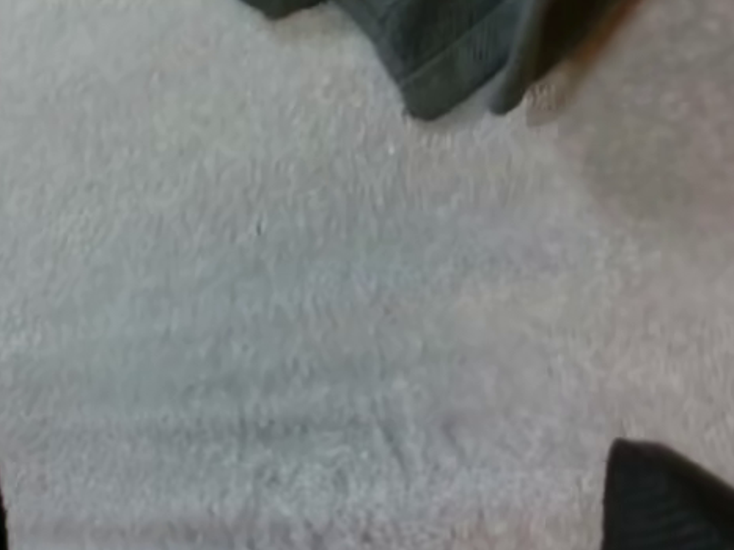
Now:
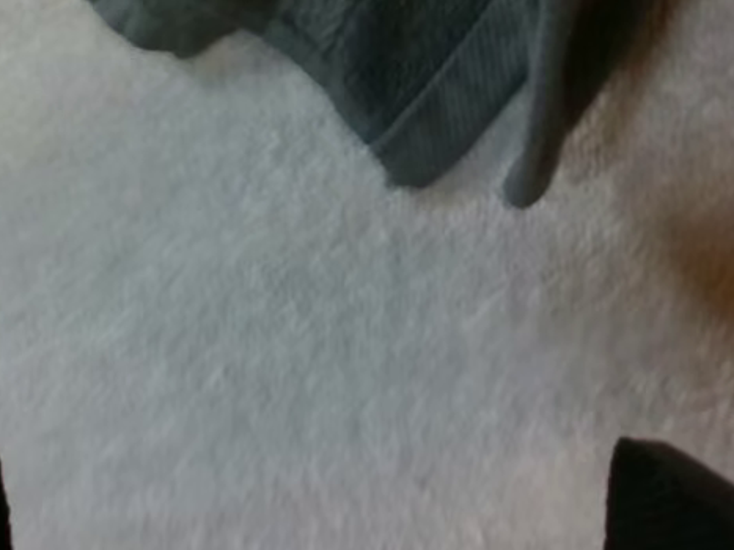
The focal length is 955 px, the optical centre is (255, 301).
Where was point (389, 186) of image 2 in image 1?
[403, 116]
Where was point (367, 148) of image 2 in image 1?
[394, 88]
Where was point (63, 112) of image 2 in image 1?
[163, 46]
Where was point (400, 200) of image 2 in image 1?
[409, 128]
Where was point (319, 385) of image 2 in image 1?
[323, 245]
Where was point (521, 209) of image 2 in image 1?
[492, 139]
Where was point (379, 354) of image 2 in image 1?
[372, 226]
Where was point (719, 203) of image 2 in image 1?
[620, 145]
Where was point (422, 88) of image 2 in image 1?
[443, 51]
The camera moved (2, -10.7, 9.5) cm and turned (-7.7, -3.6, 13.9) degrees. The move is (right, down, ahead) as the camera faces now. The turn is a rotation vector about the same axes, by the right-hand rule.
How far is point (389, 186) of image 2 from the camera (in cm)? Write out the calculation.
In image 1: (403, 116)
Lens distortion: small
Corrected for the turn = (403, 116) rotated by (7.7, 3.6, -13.9) degrees = (404, -63)
Shift in y = -63 - 186 = -249 px
Pixels from centre = -63 - 301 = -364 px
Depth = (focal length * move down - pixels from centre * move ahead) / shift = (955 * (-10.7) - (-364) * 9.5) / (-249) = (-10218.5 - (-3458)) / (-249) = -6760.5 / (-249) = 27.2 cm
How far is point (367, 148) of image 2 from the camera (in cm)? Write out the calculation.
In image 1: (394, 88)
Lens distortion: small
Corrected for the turn = (394, 88) rotated by (7.7, 3.6, -13.9) degrees = (388, -90)
Shift in y = -90 - 148 = -238 px
Pixels from centre = -90 - 301 = -391 px
Depth = (focal length * move down - pixels from centre * move ahead) / shift = (955 * (-10.7) - (-391) * 9.5) / (-238) = (-10218.5 - (-3714.5)) / (-238) = -6504 / (-238) = 27.3 cm
